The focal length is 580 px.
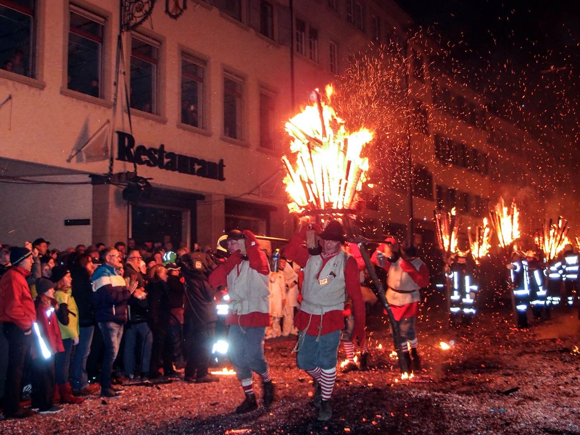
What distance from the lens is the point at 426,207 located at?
34.3 metres

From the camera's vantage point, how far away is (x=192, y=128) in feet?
57.6

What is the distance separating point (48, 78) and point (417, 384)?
35.1 ft

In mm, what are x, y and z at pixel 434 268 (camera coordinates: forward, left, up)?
(19062, -4785, -1670)

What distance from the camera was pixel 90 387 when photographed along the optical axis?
7.48 m

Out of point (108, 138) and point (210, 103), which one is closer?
point (108, 138)

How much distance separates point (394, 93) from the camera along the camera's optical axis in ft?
101

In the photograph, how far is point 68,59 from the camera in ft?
45.8

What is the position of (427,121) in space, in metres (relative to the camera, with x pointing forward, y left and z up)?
(34.53, -8.23, 5.77)

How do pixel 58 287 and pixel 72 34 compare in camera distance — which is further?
pixel 72 34

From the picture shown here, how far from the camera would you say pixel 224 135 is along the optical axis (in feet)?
62.6

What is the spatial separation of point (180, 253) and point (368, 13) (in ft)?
74.1

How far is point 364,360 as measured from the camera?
28.5 feet

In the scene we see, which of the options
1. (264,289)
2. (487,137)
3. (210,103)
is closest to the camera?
(264,289)

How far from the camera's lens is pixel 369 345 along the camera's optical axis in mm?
10883

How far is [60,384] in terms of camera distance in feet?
22.7

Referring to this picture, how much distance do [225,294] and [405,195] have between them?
956 inches

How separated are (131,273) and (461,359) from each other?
17.7 feet

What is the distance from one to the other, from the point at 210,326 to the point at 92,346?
1645 millimetres

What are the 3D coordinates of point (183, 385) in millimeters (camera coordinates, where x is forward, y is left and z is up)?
(7793, 1442, -2275)

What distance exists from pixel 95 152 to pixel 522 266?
10.3m

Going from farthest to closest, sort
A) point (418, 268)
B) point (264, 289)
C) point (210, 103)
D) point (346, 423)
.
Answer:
point (210, 103), point (418, 268), point (264, 289), point (346, 423)

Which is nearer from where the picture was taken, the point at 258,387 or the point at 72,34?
the point at 258,387
